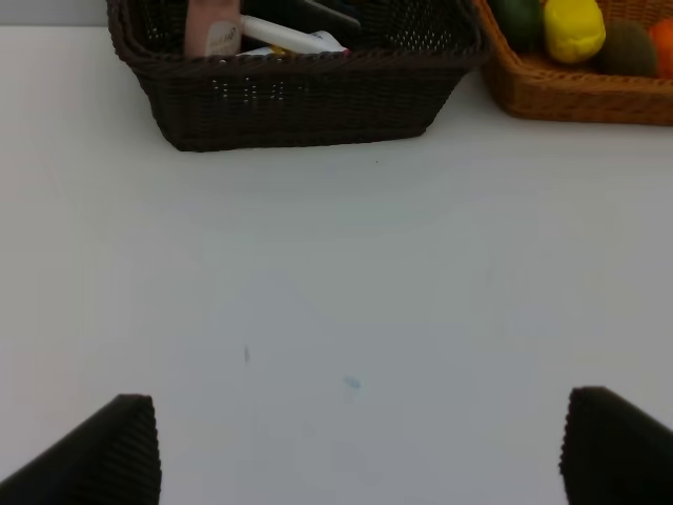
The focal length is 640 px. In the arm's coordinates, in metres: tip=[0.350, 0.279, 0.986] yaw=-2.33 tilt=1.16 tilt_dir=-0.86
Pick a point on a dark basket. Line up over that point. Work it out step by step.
Dark basket: at (296, 100)
Going straight down, the gripper lands: below the image
Gap right in the image ≈ 0.002 m
Gap up in the image ≈ 0.370 m
Image right, in the arm's axes = (cos(yaw), sin(yaw)) = (cos(-2.33), sin(-2.33)) = (-0.688, -0.725)
Image up, in the arm's axes = (-sin(yaw), cos(yaw)) = (0.725, -0.688)
Move = gap right · image right + gap up · image up = 0.002 · (-0.688, -0.725) + 0.370 · (0.725, -0.688) = (0.267, -0.256) m
Target = tip + move = (0.350, 0.279) + (0.267, -0.256) = (0.617, 0.023) m
Distance to move = √(0.267² + (-0.256)²) = 0.370 m
Lined up before moving (within 0.02 m)? 0.370 ≥ 0.02, so no
